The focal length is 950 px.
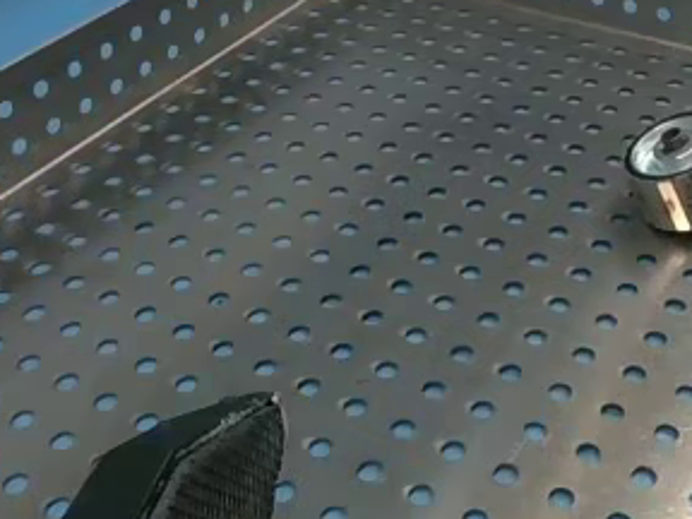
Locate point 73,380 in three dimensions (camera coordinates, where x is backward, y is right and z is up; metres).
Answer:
(-0.274, -0.074, -0.034)

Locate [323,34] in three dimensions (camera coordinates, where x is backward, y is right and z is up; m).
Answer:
(-0.404, -0.008, 0.093)

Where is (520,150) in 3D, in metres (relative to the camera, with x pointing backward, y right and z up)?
(-0.323, 0.060, 0.037)

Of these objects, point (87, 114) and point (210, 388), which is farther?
point (87, 114)

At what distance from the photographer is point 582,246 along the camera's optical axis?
0.283 metres

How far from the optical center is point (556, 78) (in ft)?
1.178

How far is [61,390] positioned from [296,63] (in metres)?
0.172

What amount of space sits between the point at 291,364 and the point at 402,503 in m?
0.057

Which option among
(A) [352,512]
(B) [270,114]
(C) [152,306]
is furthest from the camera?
(B) [270,114]

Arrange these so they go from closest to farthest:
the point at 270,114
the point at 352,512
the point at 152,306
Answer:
the point at 352,512, the point at 152,306, the point at 270,114

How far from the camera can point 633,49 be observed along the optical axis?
14.63 inches

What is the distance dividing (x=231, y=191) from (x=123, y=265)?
44mm

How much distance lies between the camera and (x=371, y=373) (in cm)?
26.0

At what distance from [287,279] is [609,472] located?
0.379 ft

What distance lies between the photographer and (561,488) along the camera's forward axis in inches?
8.80

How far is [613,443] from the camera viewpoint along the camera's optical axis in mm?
230

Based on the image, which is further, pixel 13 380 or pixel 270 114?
pixel 270 114

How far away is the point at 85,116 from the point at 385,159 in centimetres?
11.2

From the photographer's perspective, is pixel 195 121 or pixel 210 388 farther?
pixel 195 121

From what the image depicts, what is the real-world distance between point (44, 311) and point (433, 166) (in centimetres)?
12.9

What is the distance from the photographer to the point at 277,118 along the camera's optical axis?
0.355m

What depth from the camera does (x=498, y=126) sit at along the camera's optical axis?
33.8cm

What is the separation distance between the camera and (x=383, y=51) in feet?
1.275
